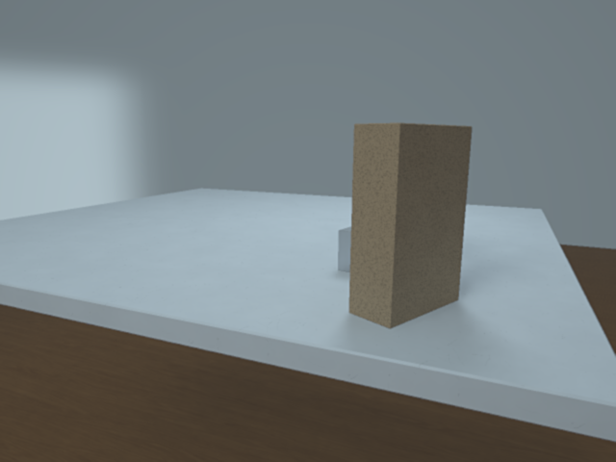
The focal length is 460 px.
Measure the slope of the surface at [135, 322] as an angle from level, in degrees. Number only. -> 90
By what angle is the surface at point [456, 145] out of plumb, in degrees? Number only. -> 0
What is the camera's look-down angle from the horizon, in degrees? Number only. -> 12
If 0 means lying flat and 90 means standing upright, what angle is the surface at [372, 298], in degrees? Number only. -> 90
